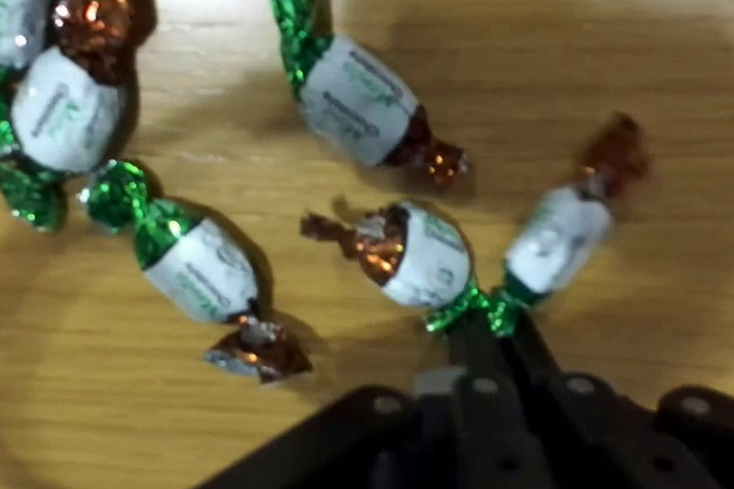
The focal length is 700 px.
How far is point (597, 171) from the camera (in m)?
0.15
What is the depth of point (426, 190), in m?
0.16
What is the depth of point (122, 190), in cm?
15.4
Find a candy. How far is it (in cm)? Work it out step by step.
Location: (362, 112)
Opposite edges: (306, 121), (378, 59)
Apparent size = √((378 - 306)² + (121 - 59)²) = 95 px
True size ≈ 1.9 cm
Distance = focal length × true size / apparent size = 700 × 1.9 / 95 = 14.0 cm
